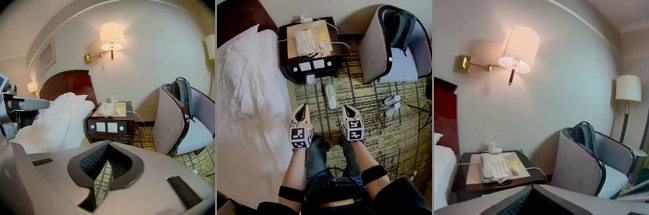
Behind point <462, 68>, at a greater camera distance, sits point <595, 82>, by 79.2 cm.
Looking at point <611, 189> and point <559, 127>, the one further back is point <559, 127>.
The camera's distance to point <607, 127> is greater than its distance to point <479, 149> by 99.2 cm.
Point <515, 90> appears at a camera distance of 88.4 cm.
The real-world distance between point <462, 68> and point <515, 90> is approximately 45.0 cm.
